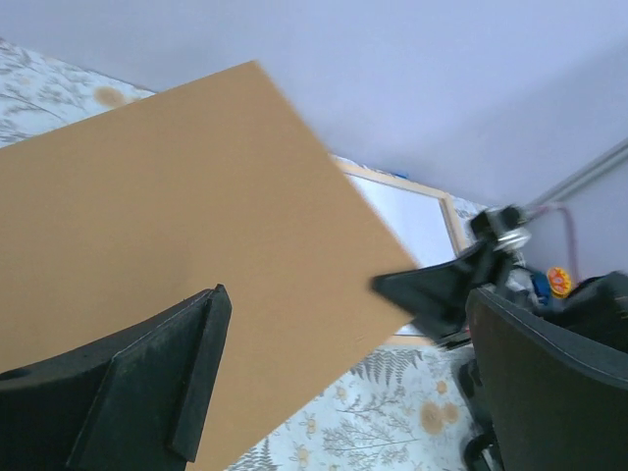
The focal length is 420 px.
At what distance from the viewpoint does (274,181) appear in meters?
0.381

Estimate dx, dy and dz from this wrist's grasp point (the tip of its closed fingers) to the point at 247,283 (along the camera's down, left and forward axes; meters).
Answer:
(0.017, 0.063, 0.190)

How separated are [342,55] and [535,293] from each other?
655 mm

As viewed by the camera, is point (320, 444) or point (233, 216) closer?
point (233, 216)

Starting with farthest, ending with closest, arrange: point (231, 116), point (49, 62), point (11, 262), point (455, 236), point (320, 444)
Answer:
point (455, 236), point (49, 62), point (320, 444), point (231, 116), point (11, 262)

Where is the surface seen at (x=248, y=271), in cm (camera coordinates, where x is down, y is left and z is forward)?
(2.9, 5.1, 34.2)

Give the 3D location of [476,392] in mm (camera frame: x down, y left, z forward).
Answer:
(242, -251, 626)

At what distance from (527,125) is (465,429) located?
1.809ft

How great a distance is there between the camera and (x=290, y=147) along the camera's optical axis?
399 millimetres

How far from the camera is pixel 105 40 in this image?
0.592 metres

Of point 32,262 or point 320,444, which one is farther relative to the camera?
point 320,444

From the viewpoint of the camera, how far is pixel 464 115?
734mm

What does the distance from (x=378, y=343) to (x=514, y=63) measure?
1.769 ft

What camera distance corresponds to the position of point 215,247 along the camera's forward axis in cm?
34.3

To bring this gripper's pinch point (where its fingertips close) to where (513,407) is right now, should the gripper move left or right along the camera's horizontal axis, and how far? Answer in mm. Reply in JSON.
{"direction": "right", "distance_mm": 39}

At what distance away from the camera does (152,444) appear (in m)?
0.097

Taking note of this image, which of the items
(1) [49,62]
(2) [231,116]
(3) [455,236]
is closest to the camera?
(2) [231,116]

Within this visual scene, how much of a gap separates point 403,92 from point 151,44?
0.380 metres

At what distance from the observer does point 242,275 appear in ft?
1.114

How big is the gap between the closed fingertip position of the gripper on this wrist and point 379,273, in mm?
221

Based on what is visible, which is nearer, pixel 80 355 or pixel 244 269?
pixel 80 355

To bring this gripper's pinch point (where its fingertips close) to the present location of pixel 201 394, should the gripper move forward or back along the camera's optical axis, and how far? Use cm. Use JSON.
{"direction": "back", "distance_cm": 2.3}

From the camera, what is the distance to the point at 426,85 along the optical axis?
674 mm

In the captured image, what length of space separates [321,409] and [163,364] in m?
0.472

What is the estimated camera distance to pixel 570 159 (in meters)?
0.855

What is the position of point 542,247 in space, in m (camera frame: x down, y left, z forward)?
(0.030, -0.551, 0.968)

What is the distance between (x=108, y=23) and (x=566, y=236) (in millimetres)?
954
